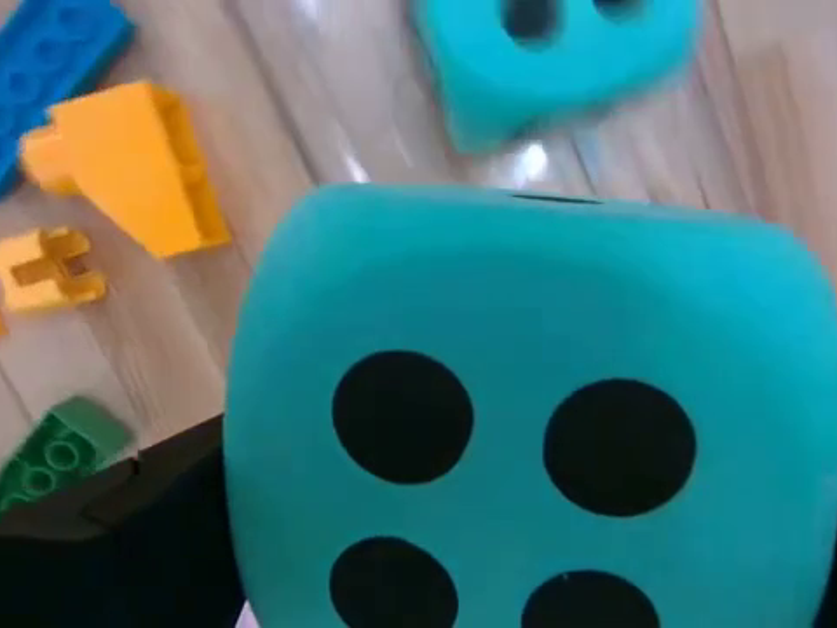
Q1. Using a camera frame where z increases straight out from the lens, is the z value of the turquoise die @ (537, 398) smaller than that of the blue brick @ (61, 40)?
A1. yes

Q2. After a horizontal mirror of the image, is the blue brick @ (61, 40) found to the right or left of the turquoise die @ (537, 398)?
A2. right

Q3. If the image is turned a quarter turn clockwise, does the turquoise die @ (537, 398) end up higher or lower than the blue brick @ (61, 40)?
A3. lower

